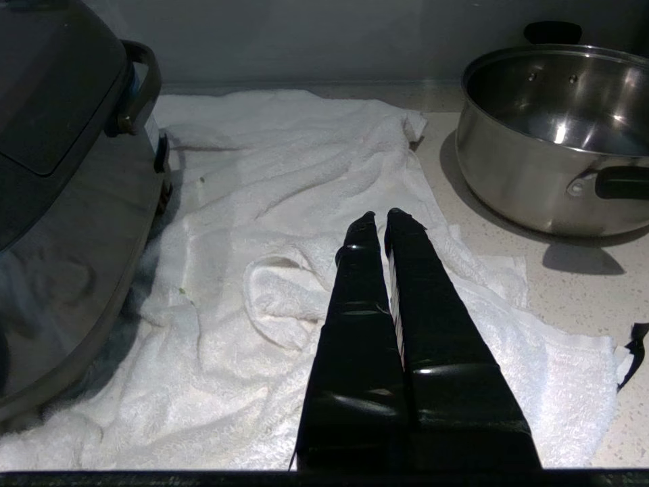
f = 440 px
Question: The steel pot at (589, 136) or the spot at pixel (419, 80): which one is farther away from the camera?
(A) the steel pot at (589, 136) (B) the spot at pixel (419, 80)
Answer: B

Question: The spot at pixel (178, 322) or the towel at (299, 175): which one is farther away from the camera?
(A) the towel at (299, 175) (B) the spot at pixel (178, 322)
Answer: A

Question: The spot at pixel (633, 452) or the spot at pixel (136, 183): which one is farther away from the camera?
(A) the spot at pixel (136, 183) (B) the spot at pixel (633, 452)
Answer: A

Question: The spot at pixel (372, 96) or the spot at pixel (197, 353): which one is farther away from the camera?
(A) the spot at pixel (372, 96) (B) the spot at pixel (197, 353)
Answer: A

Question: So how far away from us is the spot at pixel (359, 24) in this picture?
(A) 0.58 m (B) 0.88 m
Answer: A

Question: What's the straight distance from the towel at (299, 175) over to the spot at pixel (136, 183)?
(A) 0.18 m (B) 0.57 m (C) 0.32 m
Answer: A

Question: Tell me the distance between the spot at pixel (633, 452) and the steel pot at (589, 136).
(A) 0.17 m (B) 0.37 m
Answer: B

